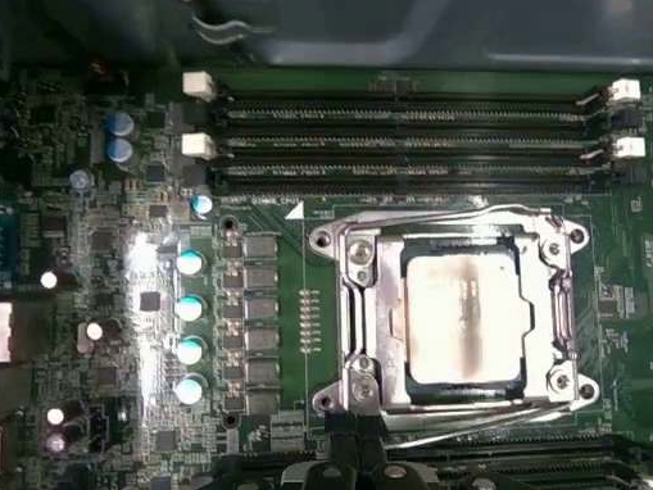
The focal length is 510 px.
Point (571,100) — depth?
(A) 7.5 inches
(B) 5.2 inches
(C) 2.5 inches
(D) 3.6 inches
(A) 7.5 inches

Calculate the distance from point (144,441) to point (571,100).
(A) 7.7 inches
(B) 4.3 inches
(A) 7.7 inches

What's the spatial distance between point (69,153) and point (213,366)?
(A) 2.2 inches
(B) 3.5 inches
(B) 3.5 inches

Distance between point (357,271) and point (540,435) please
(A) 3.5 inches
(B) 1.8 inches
(A) 3.5 inches

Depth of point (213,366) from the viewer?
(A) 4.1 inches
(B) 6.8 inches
(B) 6.8 inches

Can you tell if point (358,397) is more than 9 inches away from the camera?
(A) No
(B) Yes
(A) No

